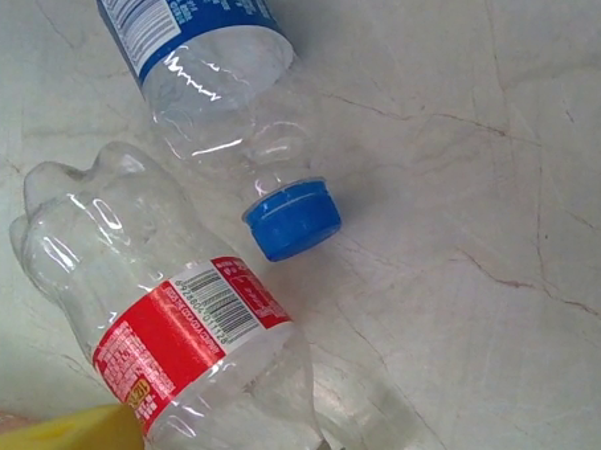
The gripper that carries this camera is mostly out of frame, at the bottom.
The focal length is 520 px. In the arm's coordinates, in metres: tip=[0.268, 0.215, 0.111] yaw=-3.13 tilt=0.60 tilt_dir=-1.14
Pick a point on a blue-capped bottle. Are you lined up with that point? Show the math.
Blue-capped bottle: pixel (204, 46)
Where the gripper would land if lowered vertically: (459, 353)
Error right in the image: about -0.071 m
Error up in the image: about 0.102 m
Image right, in the arm's axes = (cos(yaw), sin(yaw)) = (cos(-3.13), sin(-3.13)) = (-1.000, -0.012)
Image up, in the arm's axes = (-sin(yaw), cos(yaw)) = (0.012, -1.000)
Move = error right * image right + error up * image up = -0.071 * (-1.000, -0.012) + 0.102 * (0.012, -1.000) = (0.072, -0.101) m
Target = tip + move = (0.268, 0.215) + (0.072, -0.101) = (0.340, 0.114) m
Length of the move = sqrt(0.072^2 + (-0.101)^2) = 0.124 m
Lined up (within 0.02 m)? 0.124 >= 0.02, so no
